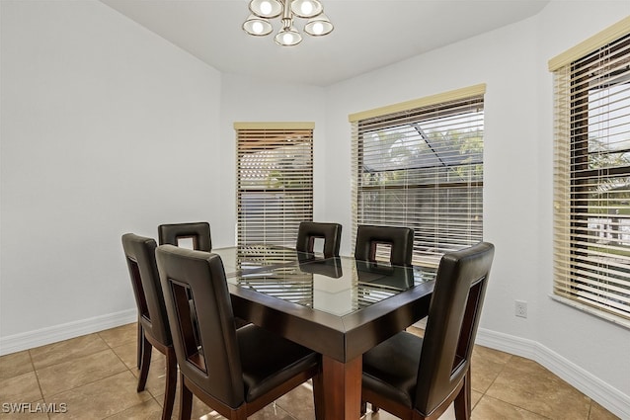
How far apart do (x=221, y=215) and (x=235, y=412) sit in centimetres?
294

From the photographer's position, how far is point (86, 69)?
8.95ft

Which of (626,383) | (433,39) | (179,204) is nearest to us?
(626,383)

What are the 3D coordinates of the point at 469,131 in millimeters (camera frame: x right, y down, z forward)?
(1396, -704, 2817)

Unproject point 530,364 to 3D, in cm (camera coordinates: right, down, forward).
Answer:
(160, 114, 232)

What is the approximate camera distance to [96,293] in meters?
2.83

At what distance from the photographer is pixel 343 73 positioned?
11.8 ft

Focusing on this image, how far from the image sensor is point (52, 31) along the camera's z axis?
2532 millimetres

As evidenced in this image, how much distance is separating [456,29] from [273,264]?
2.49 metres

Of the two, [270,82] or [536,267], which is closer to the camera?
[536,267]

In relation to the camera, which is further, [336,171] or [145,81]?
[336,171]

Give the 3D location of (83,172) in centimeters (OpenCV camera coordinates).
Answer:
(-202, -33, 272)

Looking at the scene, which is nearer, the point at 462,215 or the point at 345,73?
the point at 462,215

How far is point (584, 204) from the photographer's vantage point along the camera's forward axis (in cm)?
211

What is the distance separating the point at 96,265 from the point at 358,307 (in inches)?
104

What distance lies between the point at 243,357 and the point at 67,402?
4.20 ft

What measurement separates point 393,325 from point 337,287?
40 cm

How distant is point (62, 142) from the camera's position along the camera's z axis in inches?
102

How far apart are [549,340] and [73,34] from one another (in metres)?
4.49

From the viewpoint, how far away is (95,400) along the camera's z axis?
1.83m

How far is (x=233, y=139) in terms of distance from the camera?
154 inches

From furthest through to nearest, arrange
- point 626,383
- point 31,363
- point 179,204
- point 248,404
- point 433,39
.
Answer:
point 179,204
point 433,39
point 31,363
point 626,383
point 248,404

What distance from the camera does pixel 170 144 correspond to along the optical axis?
338 cm
